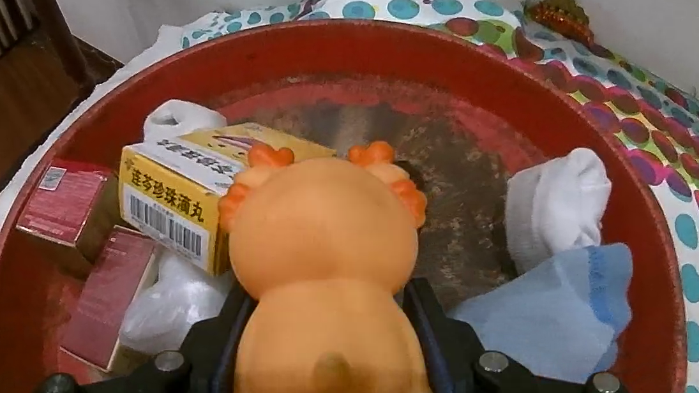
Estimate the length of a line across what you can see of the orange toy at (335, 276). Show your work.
Physical span ~ 4.4 cm
Endpoints: (239, 280), (410, 274)
Apparent span = sqrt((410 - 239)**2 + (280 - 274)**2) = 171 px
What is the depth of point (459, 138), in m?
0.222
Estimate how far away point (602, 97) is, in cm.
24.5
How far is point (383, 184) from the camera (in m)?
0.107
